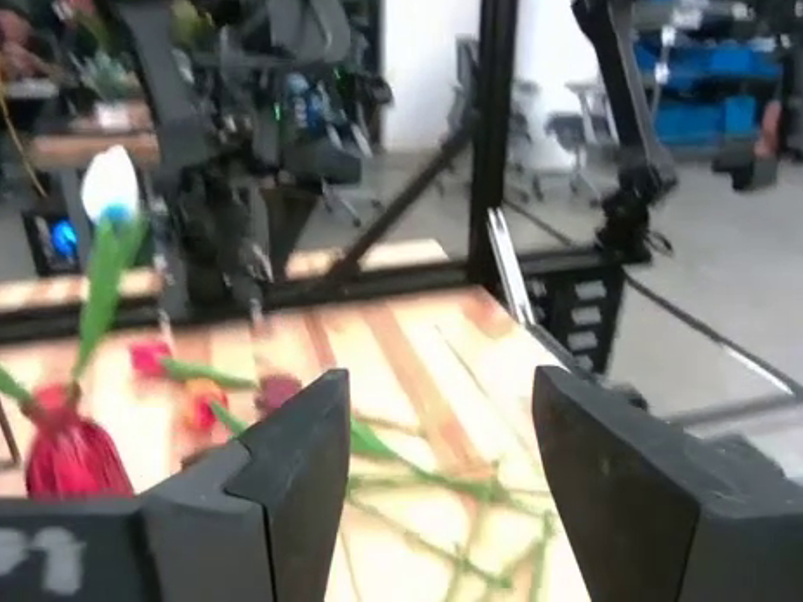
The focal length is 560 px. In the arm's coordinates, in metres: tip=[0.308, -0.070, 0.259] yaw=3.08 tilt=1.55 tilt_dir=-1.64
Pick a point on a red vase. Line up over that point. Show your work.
Red vase: pixel (71, 455)
Where the gripper would land: below the image
Offset right in the image ≈ -0.226 m
Offset up in the image ≈ 0.214 m
Image right, in the arm's axes = (cos(yaw), sin(yaw)) = (cos(3.08), sin(3.08)) = (-0.998, 0.062)
Image up, in the arm's axes = (-sin(yaw), cos(yaw)) = (-0.062, -0.998)
Move = offset right · image right + offset up · image up = -0.226 · (-0.998, 0.062) + 0.214 · (-0.062, -0.998) = (0.212, -0.228) m
New position = tip + move = (0.308, -0.070) + (0.212, -0.228) = (0.520, -0.298) m
Length of the move = √(0.212² + (-0.228)²) = 0.311 m
Lined up before the move (within 0.02 m)? 0.311 ≥ 0.02, so no
